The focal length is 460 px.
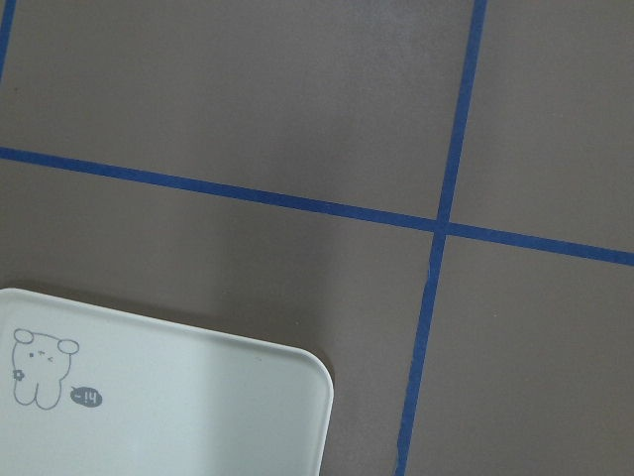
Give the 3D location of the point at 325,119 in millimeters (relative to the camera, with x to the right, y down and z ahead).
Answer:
(7, -97, 380)

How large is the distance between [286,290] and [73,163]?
21.4 centimetres

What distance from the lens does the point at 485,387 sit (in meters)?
0.37

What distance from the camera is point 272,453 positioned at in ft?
1.23

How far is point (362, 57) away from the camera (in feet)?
1.24

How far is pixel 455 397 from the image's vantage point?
37.0 centimetres

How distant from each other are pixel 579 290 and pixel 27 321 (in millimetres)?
460

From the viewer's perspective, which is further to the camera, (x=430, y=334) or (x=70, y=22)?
(x=70, y=22)

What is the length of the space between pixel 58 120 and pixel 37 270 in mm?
131

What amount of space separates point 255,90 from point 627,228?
12.66 inches

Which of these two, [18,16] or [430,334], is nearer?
[430,334]

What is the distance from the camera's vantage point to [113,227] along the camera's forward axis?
1.281 feet

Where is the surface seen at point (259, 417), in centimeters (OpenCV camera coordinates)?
(-4.8, 14.9, 37.6)

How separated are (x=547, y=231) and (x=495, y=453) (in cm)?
18.3

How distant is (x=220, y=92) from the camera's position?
0.39 m

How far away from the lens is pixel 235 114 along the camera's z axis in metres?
0.39

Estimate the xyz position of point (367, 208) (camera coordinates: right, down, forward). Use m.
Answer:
(0.041, -0.023, 0.376)

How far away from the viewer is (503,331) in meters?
0.37

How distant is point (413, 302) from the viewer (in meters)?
0.37

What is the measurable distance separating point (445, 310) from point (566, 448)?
14.5cm
